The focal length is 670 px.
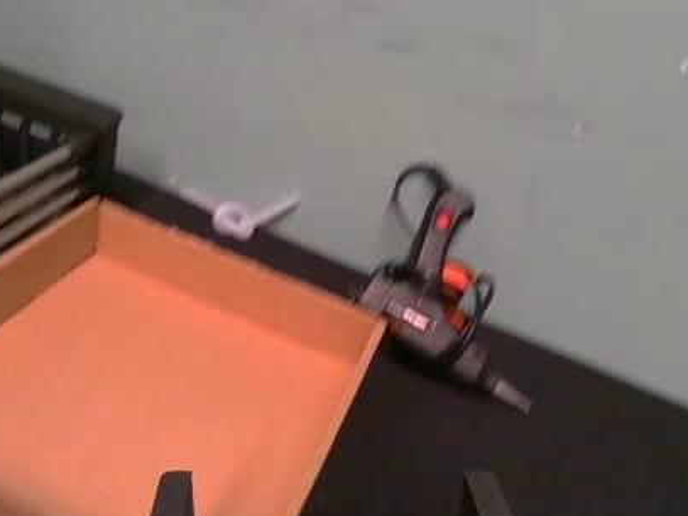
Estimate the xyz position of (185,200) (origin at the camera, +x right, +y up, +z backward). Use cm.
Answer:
(-12.5, 4.5, -51.9)

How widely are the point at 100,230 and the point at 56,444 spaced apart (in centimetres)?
16.0

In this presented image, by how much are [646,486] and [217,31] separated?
1.287 ft

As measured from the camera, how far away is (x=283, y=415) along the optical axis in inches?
14.04

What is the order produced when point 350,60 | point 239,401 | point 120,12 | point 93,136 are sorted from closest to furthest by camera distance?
point 239,401, point 93,136, point 350,60, point 120,12

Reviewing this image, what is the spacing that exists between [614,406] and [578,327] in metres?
0.06

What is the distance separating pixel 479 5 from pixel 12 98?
0.946 ft

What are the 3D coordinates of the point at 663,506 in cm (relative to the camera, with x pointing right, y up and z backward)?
(17.9, -14.0, -37.5)

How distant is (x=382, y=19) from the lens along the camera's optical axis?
1.357 feet

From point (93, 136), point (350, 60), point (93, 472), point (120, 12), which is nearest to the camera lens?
point (93, 472)

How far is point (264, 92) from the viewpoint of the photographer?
0.46 m

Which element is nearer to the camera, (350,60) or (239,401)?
(239,401)

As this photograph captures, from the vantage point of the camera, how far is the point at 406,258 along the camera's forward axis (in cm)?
44.8

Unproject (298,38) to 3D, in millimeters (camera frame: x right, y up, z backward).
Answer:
(-30, 142, -437)

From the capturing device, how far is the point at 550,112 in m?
0.41

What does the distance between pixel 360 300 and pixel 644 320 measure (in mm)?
191

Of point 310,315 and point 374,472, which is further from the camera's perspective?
point 310,315

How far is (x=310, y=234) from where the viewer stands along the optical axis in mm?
502

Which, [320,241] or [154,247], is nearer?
[154,247]

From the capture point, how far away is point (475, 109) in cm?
41.9

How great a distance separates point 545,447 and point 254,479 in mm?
177

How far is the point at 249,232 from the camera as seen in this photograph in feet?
1.62

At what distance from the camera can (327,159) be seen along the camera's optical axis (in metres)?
0.47
